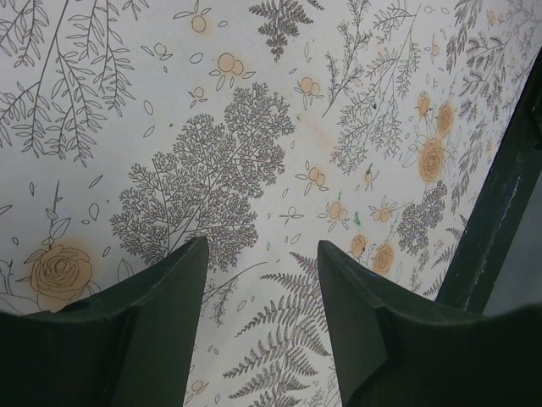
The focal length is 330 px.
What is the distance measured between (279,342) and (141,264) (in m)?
0.12

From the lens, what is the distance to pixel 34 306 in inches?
6.25

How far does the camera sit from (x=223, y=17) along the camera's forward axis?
18.4cm

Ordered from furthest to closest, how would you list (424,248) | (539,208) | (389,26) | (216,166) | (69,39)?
(539,208) → (424,248) → (389,26) → (216,166) → (69,39)

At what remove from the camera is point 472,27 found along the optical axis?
1.028 ft

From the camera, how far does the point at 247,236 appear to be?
21.8 centimetres

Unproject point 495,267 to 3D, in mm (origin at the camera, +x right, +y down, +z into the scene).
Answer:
(306, 80, 434)

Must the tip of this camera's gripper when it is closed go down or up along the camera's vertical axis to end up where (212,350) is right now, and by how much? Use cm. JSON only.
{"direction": "down", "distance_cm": 7.7}

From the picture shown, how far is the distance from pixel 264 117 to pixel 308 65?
49 mm

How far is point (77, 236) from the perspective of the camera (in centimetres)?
16.4

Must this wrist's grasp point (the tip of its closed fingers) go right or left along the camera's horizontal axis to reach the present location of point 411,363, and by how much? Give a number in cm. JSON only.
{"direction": "right", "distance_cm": 2.7}

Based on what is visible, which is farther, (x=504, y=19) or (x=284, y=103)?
(x=504, y=19)

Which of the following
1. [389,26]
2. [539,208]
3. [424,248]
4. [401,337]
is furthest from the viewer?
[539,208]

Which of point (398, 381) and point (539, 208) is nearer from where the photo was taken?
point (398, 381)

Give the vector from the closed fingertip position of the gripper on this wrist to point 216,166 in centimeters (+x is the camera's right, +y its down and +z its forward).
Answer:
(-2.7, -4.2, 4.8)

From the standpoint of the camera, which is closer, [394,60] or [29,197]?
[29,197]

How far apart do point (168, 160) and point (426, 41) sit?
0.802 ft

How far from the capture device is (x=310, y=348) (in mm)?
269

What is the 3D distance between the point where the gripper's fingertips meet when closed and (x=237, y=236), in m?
0.07

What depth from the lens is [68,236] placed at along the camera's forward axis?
0.530 ft

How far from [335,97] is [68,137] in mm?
172

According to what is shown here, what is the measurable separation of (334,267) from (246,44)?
0.479 feet

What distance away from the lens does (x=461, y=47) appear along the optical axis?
30.9 centimetres

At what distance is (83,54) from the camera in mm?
152

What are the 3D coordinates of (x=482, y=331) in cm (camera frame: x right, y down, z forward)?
(2.8, 1.6, 4.2)

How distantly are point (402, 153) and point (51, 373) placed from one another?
0.963ft

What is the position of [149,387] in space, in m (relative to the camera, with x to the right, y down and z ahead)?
(-0.027, 0.043, 0.078)
